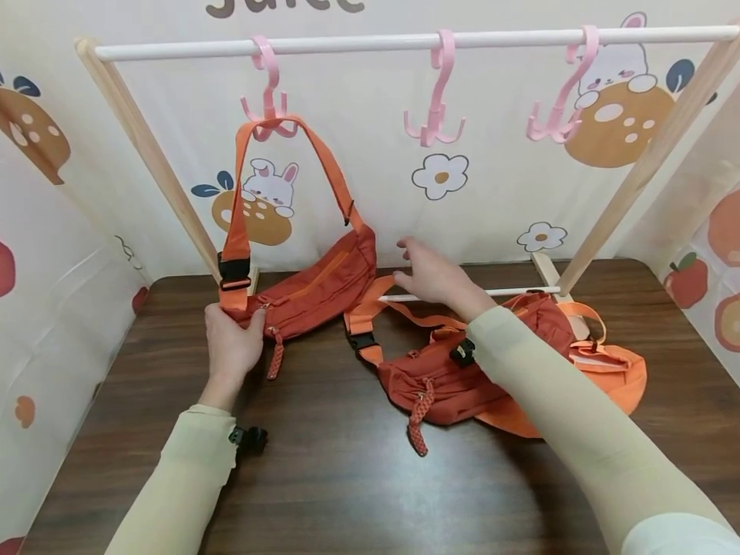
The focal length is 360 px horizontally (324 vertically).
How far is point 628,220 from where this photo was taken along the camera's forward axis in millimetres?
650

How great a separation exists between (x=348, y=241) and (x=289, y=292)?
0.147m

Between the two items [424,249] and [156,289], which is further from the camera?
[156,289]

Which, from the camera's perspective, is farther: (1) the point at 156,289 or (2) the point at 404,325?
(1) the point at 156,289

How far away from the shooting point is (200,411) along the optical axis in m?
0.428

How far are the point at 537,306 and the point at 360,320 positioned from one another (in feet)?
0.936

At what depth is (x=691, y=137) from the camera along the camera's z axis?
0.502 m

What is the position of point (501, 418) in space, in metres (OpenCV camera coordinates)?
(0.187, 0.222, 0.505)

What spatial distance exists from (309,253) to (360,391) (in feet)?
1.006

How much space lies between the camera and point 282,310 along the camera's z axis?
0.602m

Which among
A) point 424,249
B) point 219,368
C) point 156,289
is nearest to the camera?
point 219,368

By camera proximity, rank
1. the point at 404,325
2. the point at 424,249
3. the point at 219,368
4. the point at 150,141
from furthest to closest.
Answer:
the point at 404,325 > the point at 424,249 > the point at 219,368 > the point at 150,141

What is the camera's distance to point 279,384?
1.865 feet

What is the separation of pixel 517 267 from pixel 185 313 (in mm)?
666

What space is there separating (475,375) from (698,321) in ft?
1.417

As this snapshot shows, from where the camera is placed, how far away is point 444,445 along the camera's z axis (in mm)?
498

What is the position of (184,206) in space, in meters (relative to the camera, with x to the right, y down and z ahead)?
(-0.238, -0.102, 0.464)

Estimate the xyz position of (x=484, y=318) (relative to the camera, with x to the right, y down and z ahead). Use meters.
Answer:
(0.141, 0.056, 0.439)

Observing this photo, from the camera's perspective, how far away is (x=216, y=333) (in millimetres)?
499

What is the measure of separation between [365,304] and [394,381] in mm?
156

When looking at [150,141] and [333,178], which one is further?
[333,178]

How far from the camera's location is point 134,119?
37.2 centimetres

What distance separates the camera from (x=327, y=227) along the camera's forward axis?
627mm
